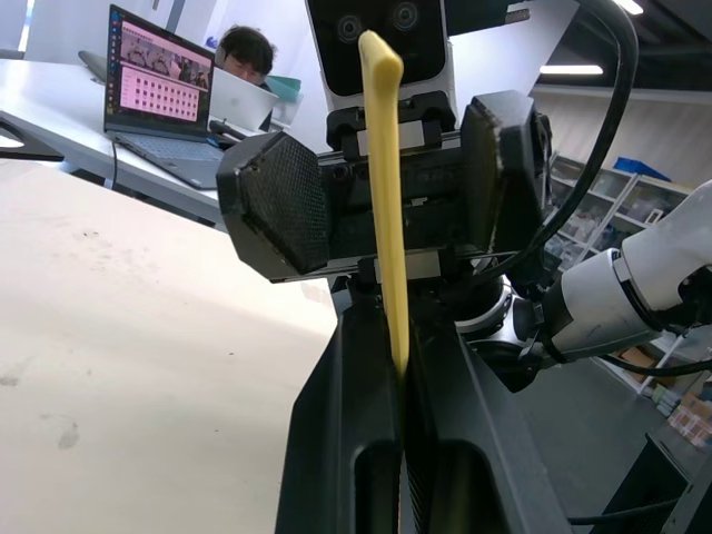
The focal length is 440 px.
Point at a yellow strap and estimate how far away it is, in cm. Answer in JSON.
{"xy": [382, 66], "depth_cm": 5.8}
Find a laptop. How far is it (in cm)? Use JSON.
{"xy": [159, 72], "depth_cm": 93.1}
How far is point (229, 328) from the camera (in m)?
0.409
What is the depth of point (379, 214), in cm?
6.3
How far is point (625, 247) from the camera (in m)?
0.274
